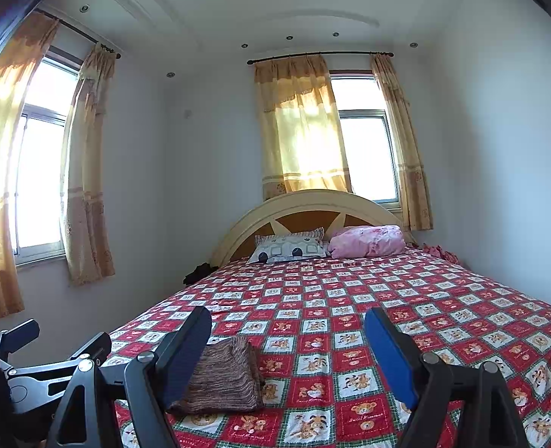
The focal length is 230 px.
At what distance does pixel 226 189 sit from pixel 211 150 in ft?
1.534

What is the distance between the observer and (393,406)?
0.846 ft

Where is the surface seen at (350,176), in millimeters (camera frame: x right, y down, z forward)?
(686, -452, 2057)

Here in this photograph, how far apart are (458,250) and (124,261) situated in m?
3.062

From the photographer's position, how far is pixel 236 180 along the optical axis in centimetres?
219.6

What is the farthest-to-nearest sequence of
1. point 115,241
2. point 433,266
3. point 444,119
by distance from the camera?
1. point 444,119
2. point 115,241
3. point 433,266

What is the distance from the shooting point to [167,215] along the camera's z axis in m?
2.299

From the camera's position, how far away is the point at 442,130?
1.790 metres

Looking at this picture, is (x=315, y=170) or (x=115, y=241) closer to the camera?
(x=115, y=241)

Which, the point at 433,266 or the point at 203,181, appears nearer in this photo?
the point at 433,266

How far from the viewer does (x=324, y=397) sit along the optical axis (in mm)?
333

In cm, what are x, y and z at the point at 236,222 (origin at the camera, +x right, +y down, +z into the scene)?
(-36.7, -1.7, 219.0)

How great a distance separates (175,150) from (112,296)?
5.342ft

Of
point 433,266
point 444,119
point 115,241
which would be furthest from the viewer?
point 444,119

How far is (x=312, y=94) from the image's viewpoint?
202.6cm

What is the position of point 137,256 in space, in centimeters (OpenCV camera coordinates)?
(-120.0, 25.7, 175.1)

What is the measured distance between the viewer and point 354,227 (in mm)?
1855

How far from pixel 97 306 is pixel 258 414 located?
153.6 cm

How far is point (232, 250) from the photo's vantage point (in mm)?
2159

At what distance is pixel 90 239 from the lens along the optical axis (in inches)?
46.91

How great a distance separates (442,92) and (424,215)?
134.6 centimetres

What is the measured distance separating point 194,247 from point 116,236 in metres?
0.857
